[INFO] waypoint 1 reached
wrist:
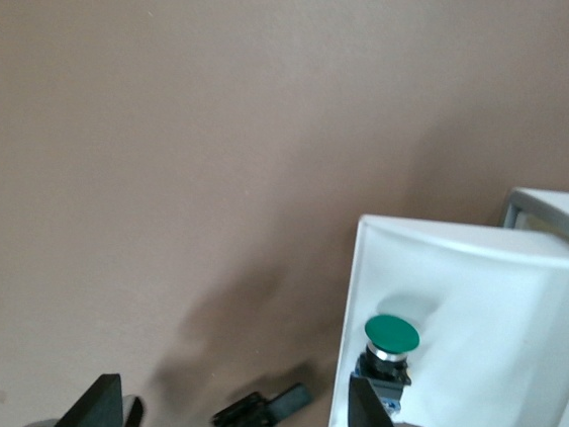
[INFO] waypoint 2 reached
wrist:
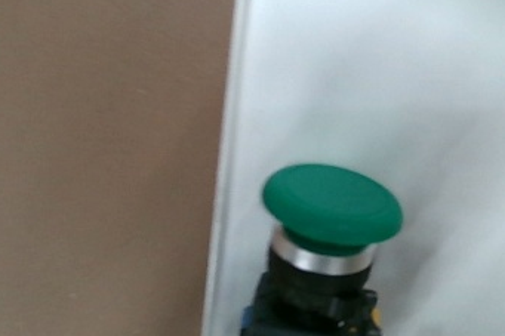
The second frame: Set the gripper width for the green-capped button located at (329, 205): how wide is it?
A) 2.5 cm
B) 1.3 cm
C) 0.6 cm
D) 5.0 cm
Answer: A) 2.5 cm
